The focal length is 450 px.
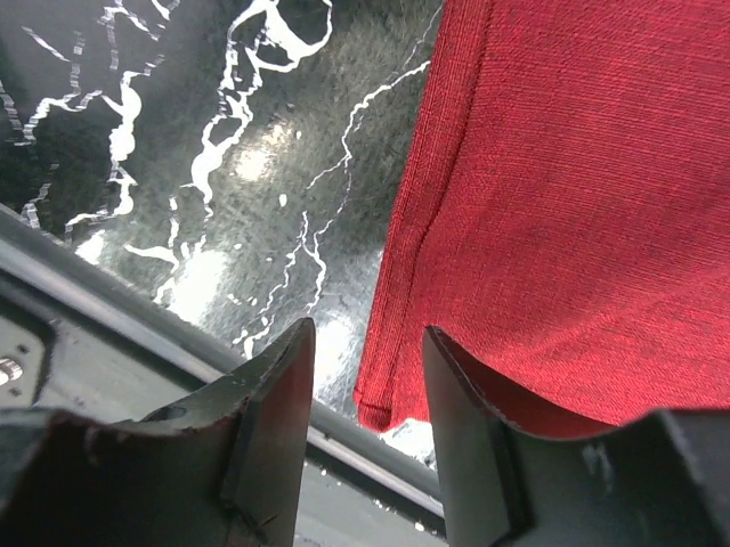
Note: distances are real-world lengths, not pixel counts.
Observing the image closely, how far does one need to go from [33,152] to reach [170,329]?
0.092 meters

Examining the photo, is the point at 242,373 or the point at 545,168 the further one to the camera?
the point at 545,168

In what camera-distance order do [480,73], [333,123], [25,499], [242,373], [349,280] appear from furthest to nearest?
[349,280] > [333,123] > [480,73] > [242,373] > [25,499]

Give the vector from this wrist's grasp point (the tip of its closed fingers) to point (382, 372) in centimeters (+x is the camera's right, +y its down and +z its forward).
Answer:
(0.7, 1.9, 3.2)

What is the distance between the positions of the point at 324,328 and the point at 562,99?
12.2 cm

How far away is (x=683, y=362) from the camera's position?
0.521 ft

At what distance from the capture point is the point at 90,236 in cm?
19.2

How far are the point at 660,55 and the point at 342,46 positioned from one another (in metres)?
0.087

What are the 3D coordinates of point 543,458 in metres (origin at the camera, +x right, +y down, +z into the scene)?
(0.019, 0.019, 0.047)

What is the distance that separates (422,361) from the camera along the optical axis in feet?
0.525

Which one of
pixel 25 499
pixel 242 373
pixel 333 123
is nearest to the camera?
pixel 25 499

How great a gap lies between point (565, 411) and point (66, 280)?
22.3cm

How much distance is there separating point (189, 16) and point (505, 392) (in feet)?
0.473

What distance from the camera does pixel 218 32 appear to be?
14.0 centimetres

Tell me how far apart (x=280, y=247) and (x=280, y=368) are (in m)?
0.080

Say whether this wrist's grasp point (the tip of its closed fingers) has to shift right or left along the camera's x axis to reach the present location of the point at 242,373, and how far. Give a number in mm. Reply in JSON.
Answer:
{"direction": "left", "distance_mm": 27}

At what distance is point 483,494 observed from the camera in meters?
0.074

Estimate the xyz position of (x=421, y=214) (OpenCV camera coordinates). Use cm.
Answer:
(1.7, -2.1, 15.0)

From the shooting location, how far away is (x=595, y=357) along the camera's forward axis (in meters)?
0.165

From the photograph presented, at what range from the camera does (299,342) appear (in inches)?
5.03

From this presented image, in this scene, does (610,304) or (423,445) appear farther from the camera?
(423,445)

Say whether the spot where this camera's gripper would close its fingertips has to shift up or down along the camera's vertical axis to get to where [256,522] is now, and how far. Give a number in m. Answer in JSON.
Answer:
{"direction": "down", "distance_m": 0.027}

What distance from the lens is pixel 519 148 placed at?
13.4 cm

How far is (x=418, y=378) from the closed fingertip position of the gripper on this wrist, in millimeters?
43

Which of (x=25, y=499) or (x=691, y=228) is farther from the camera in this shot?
(x=691, y=228)

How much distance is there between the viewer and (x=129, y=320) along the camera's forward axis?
21.5cm

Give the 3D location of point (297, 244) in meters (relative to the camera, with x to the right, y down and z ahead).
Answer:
(-0.028, -0.013, 0.173)
